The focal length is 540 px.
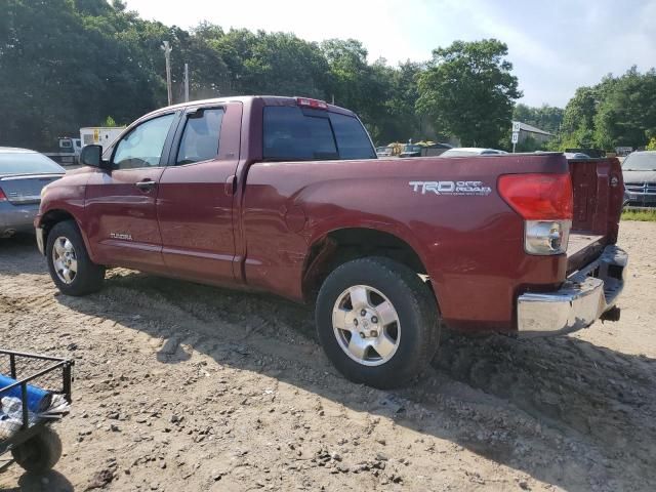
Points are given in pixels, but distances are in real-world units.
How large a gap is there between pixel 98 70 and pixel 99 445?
172ft

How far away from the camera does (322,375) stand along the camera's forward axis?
12.2 feet

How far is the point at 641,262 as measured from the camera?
25.3 ft

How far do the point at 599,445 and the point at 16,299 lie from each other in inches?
208

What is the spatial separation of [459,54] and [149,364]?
228 feet

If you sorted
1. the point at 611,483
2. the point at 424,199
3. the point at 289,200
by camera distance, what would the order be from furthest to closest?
the point at 289,200
the point at 424,199
the point at 611,483

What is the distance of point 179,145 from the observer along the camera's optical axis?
458 cm

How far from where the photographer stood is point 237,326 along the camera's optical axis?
4.61 meters

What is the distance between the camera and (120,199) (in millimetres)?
4914

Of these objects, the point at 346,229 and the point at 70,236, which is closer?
the point at 346,229

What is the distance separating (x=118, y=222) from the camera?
16.3 ft

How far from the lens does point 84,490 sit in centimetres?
256

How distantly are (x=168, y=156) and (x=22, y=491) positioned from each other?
2824mm

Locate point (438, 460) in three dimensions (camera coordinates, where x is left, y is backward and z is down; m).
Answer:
(-0.56, -2.78, 1.10)

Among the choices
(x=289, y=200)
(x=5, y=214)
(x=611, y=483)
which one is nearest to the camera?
(x=611, y=483)

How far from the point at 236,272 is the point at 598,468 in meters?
2.62

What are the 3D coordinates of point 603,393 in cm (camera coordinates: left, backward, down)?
(-182, -360, 97)

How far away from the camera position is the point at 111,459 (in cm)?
280

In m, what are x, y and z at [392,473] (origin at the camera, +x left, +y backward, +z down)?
(-0.32, -2.69, 1.12)

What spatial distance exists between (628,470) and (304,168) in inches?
98.5

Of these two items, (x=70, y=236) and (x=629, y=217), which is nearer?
(x=70, y=236)

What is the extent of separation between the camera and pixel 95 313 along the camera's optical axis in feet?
16.4
